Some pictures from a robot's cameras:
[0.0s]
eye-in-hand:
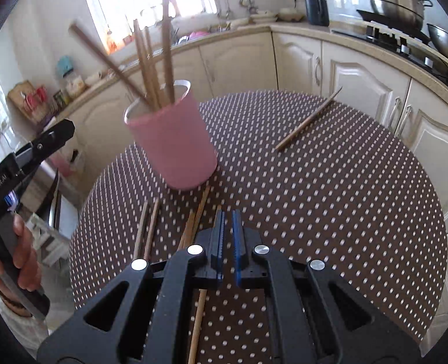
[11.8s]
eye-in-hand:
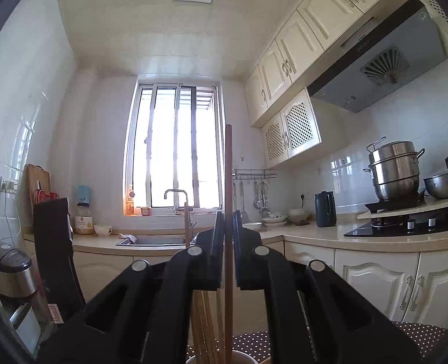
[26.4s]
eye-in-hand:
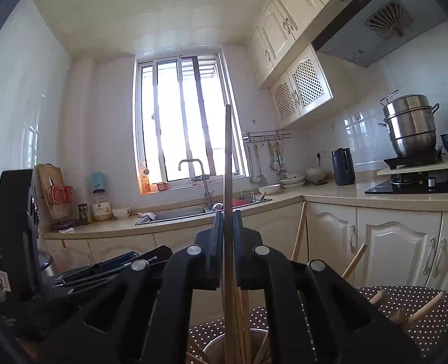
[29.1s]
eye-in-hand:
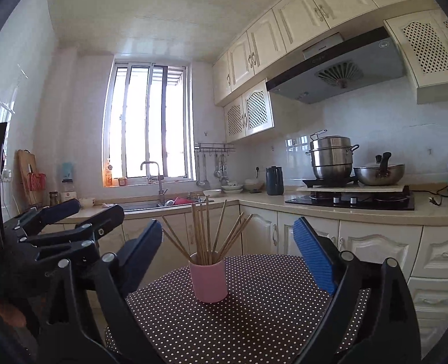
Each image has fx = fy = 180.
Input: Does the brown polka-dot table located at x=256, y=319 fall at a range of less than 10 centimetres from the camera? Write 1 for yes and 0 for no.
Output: 0
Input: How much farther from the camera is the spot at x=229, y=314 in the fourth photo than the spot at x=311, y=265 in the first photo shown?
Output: 24.3 centimetres
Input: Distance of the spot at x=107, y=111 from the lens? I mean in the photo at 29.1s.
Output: 139.9 centimetres
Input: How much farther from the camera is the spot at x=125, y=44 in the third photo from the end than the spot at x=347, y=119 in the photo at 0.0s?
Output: 81.5 centimetres
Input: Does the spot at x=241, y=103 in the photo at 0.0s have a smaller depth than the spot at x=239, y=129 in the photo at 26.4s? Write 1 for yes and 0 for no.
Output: 1
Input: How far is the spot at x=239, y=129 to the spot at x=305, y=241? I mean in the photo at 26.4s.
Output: 108.1 centimetres
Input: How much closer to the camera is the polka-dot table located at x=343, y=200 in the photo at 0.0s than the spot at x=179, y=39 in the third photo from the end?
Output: 99.2 centimetres
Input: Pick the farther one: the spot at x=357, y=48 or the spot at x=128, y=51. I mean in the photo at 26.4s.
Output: the spot at x=128, y=51
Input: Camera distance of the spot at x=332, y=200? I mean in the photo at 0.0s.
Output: 17.7 centimetres
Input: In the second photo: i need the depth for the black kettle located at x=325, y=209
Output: 100.4 centimetres
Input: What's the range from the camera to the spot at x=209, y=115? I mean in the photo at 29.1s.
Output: 189.0 centimetres
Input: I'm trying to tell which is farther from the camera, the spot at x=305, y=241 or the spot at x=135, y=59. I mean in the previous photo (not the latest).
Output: the spot at x=135, y=59
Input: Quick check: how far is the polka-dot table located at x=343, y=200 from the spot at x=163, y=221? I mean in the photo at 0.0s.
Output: 21.8 centimetres
